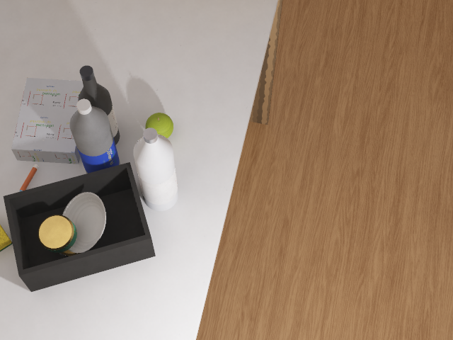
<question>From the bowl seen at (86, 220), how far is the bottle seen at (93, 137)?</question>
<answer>0.2 m</answer>
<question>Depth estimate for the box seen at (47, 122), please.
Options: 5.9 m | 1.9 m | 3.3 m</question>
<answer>1.9 m</answer>
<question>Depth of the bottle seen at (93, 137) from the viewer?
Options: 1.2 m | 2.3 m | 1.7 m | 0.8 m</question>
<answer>1.7 m</answer>
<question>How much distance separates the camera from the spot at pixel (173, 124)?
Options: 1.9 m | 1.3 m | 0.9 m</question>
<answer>1.9 m</answer>
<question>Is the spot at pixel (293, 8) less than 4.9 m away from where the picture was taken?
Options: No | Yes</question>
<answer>Yes</answer>
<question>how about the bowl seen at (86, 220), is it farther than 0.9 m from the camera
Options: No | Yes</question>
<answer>Yes</answer>
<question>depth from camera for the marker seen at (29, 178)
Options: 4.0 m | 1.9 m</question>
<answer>1.9 m</answer>
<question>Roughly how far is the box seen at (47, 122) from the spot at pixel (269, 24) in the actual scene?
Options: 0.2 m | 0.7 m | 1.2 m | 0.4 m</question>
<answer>0.7 m</answer>
